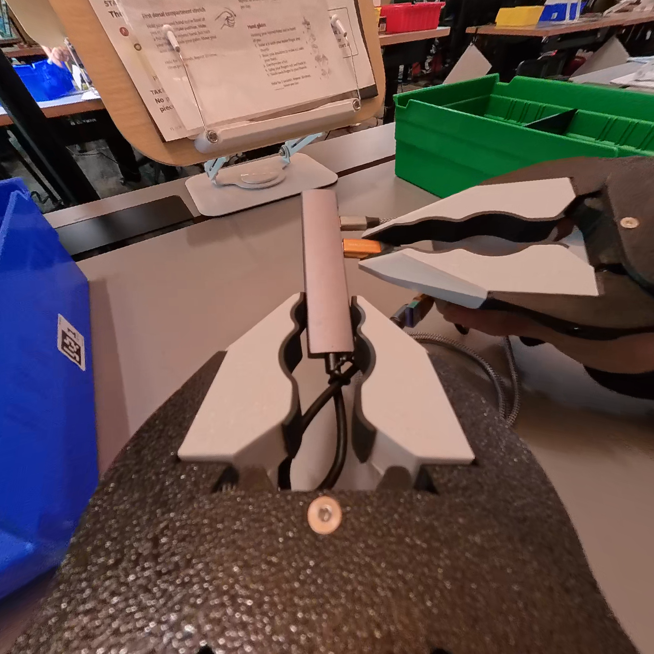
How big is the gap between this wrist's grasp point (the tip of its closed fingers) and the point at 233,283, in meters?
0.177

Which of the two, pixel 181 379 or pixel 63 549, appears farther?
pixel 181 379

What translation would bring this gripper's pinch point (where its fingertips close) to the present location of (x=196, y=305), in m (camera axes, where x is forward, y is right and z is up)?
(0.122, -0.131, 0.008)

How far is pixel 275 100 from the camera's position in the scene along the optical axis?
30.7 centimetres

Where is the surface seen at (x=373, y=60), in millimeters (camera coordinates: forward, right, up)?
(362, 61, 352)

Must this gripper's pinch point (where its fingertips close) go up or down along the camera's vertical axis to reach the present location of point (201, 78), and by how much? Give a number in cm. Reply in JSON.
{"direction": "up", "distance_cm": 23.4}

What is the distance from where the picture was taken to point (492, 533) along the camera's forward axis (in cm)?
4.8

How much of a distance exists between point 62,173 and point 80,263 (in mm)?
407

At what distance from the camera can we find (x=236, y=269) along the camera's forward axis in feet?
1.018

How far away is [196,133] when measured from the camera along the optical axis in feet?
0.916

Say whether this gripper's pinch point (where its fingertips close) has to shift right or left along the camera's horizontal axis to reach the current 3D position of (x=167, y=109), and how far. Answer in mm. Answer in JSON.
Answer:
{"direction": "left", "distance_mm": 156}

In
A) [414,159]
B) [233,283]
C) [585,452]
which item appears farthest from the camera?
[414,159]

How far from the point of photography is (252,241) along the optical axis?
1.135ft

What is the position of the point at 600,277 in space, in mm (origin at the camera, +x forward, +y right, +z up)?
(115, 114, 21)

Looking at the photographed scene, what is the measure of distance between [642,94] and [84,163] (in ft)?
12.185

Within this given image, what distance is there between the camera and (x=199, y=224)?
1.241 feet

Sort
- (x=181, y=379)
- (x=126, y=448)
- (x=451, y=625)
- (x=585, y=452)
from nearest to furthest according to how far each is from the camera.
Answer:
(x=451, y=625) < (x=126, y=448) < (x=585, y=452) < (x=181, y=379)

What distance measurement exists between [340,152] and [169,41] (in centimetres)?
33.6

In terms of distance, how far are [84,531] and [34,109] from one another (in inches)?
30.53

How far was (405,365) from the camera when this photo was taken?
0.090 metres

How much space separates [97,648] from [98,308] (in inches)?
12.62

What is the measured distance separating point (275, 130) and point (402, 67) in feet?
18.736

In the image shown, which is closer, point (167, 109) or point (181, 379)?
point (181, 379)

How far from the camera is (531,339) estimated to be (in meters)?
0.188

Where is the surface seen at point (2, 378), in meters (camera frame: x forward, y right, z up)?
(0.128, -0.151, -0.024)

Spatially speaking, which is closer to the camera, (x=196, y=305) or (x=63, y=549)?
(x=63, y=549)

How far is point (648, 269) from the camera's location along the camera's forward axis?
0.354ft
